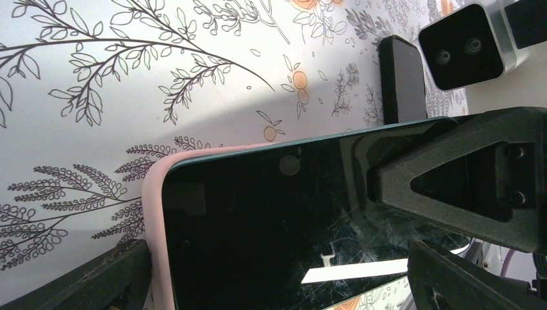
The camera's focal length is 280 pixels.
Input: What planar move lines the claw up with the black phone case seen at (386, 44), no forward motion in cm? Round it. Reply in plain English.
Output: Needs 9 cm to the right and 6 cm up to point at the black phone case seen at (386, 44).
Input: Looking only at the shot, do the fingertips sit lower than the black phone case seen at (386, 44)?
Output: Yes.
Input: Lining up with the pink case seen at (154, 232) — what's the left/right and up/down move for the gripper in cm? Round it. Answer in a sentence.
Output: Move the gripper 4 cm to the left and 1 cm up.
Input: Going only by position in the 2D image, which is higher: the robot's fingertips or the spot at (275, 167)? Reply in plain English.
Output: The spot at (275, 167) is higher in the 2D image.
